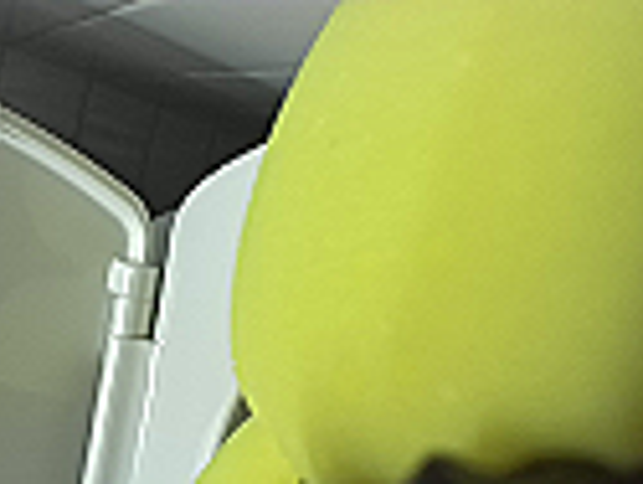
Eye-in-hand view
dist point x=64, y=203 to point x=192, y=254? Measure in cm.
about 8.3 centimetres
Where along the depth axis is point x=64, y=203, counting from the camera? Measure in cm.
about 25.7 centimetres
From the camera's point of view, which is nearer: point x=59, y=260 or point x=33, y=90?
point x=59, y=260
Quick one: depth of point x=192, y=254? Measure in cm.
about 25.9 centimetres
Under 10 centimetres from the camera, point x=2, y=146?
no
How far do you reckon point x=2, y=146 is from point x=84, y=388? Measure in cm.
about 14.9 centimetres
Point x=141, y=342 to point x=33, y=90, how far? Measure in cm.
about 47.2 centimetres
